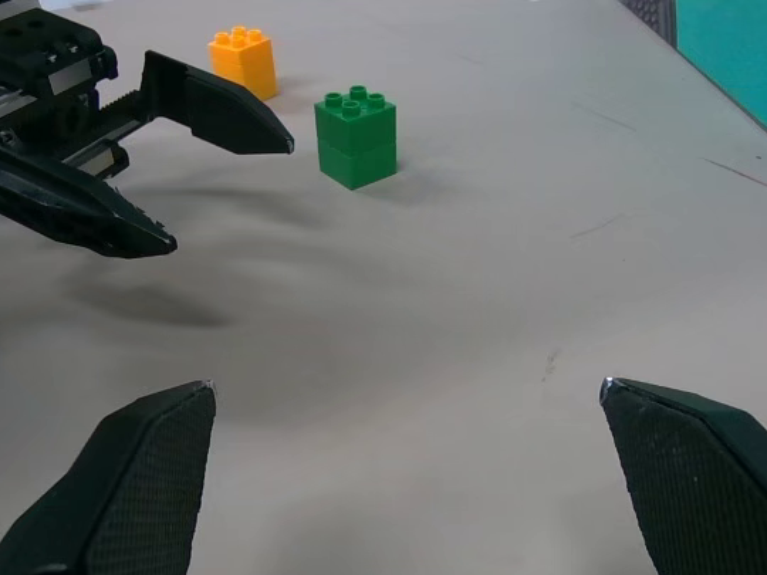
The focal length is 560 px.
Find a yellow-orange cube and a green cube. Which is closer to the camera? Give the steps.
Yellow-orange cube: pixel (243, 64), depth: about 35.4 cm
Green cube: pixel (357, 138), depth: about 27.4 cm
Compare the depths: 27.4 < 35.4
Closer to the camera: green cube
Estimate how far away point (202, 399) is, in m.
0.095
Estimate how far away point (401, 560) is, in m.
0.140
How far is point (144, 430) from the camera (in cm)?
7.4
